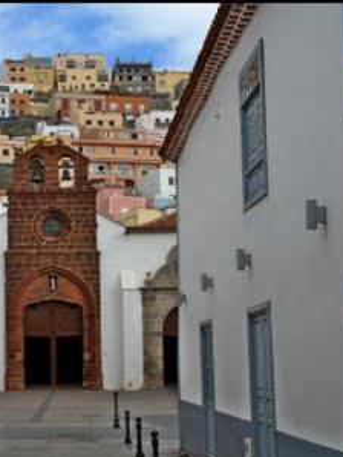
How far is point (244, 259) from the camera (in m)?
11.48
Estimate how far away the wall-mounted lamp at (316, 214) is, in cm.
823.8
